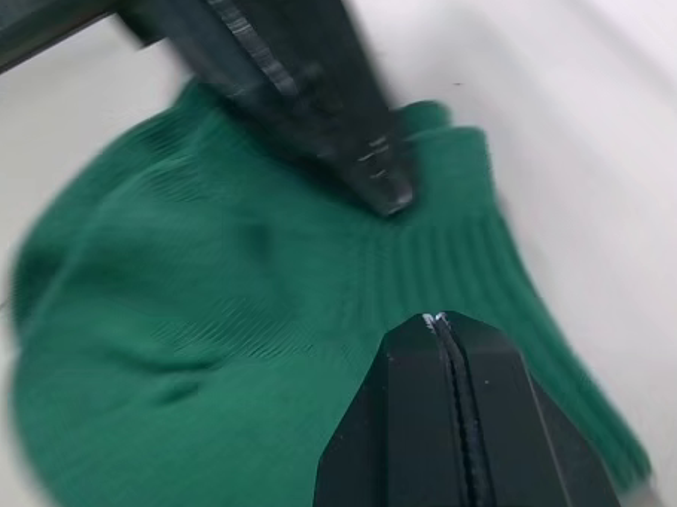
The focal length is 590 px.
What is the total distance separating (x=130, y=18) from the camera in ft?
0.436

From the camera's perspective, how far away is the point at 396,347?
0.251ft

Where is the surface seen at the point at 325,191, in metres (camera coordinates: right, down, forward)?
(-0.003, -0.013, 0.124)

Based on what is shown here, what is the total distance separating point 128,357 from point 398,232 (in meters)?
0.057

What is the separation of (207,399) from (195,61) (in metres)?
0.062

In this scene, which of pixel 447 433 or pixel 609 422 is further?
pixel 609 422

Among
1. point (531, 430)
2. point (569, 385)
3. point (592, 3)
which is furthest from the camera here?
point (592, 3)

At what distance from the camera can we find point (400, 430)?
0.206 ft

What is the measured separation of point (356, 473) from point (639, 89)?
146 millimetres

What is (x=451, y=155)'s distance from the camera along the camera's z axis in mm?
130

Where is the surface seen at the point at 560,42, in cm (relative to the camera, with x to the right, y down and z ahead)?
(6.9, -6.6, 17.8)

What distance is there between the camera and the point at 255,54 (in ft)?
0.356

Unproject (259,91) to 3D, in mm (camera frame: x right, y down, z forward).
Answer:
(-14, -29, 108)

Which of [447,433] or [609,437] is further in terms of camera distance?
[609,437]

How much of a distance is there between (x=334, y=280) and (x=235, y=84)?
0.139ft

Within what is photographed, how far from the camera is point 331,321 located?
0.117 meters

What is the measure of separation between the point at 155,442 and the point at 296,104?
0.063m

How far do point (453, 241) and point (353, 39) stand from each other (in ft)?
0.145

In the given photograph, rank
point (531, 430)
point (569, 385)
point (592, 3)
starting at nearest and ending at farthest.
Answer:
point (531, 430), point (569, 385), point (592, 3)

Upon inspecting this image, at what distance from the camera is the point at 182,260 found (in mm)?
117

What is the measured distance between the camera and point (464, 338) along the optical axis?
76mm

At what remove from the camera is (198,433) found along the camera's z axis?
0.099 metres

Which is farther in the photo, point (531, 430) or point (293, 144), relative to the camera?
point (293, 144)
